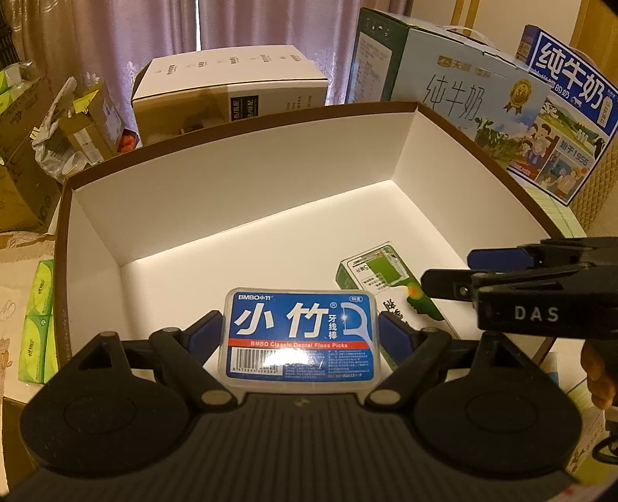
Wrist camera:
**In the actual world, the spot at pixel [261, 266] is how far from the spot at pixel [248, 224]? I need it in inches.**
Around 2.0 inches

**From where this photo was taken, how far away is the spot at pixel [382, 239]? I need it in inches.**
Around 11.8 inches

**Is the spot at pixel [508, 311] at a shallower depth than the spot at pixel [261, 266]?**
Yes

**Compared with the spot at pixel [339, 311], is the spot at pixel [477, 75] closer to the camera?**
No

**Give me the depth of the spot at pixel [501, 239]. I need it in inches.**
Around 9.3 inches

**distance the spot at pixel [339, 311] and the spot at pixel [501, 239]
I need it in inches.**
Around 8.0 inches

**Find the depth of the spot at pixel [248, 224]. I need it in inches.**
Around 11.5 inches

